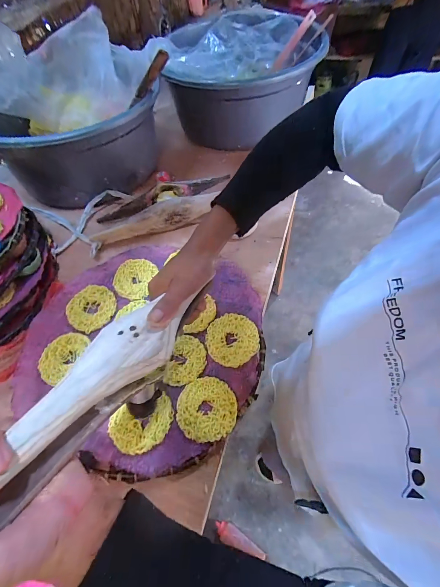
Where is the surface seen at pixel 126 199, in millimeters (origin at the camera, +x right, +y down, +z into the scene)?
(-212, -212, 613)

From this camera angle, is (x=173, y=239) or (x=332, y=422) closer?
(x=332, y=422)

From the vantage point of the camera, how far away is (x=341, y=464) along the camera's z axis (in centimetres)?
24.5

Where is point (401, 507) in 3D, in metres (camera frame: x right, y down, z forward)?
(0.127, 0.149, 0.191)

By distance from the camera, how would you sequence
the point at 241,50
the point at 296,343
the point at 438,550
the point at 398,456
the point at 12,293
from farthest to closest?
the point at 296,343, the point at 241,50, the point at 12,293, the point at 398,456, the point at 438,550

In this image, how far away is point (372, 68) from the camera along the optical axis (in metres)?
2.002

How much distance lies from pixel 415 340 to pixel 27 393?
46.9 cm

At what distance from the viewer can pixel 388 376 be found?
240 millimetres

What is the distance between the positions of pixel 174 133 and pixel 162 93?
158 millimetres

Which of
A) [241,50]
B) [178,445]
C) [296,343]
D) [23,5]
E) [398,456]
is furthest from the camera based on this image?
[296,343]

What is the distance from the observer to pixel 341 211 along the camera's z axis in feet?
5.692

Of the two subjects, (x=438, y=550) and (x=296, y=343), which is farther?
(x=296, y=343)

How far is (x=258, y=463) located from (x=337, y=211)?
4.912ft

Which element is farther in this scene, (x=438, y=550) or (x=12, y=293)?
(x=12, y=293)

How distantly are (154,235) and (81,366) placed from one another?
38.2 centimetres

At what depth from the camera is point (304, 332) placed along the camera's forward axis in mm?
1366

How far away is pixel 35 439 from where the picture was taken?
18.0cm

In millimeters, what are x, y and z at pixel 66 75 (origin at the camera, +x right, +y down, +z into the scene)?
(-381, -539, 667)

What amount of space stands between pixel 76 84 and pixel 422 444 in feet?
3.112

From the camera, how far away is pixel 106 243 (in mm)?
548

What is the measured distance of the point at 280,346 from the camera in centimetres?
134.3

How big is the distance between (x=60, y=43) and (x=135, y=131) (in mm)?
304

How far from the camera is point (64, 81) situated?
68.2 cm
